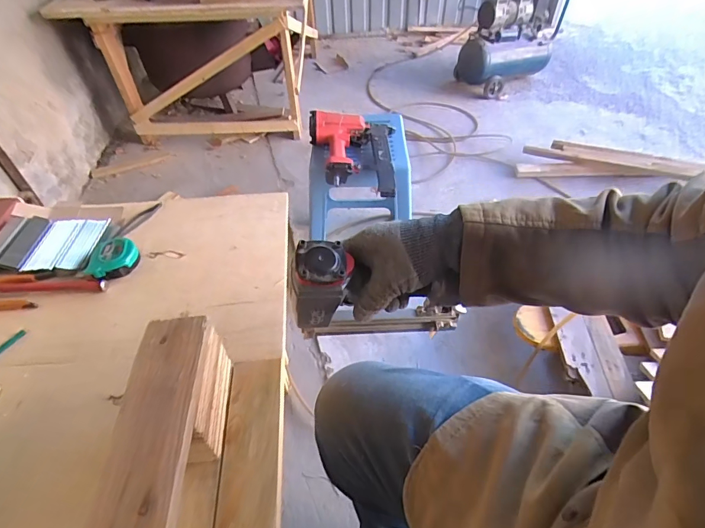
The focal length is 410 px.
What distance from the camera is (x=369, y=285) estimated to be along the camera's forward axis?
1.397 feet

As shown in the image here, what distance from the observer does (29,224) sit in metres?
0.70

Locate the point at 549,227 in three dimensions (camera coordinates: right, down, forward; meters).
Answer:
(0.182, -0.034, 0.379)

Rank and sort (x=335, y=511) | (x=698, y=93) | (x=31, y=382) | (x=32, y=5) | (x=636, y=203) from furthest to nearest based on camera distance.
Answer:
1. (x=698, y=93)
2. (x=32, y=5)
3. (x=335, y=511)
4. (x=31, y=382)
5. (x=636, y=203)

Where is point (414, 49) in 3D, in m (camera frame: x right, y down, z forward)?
(0.333, -1.152, 2.196)

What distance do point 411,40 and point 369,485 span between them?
227.1 centimetres

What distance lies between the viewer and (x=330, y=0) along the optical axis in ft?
7.40

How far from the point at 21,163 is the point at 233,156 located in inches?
29.33

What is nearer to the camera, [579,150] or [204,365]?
[204,365]

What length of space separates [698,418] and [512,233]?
0.21m

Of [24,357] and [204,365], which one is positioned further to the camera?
[24,357]

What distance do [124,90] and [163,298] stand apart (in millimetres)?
1522

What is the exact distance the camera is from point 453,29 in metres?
2.23

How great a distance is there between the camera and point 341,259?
0.42 m

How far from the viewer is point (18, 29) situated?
1.39 metres

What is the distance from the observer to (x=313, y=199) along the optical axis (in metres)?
1.16

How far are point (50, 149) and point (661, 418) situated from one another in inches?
74.42

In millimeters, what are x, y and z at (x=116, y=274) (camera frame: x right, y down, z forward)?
(-360, 17, 623)

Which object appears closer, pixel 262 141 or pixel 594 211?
pixel 594 211

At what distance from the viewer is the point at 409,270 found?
0.40 metres

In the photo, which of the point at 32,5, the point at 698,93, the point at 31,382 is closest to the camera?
the point at 31,382

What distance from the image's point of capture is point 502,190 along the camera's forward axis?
5.449ft

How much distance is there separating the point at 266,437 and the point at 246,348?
0.14 metres
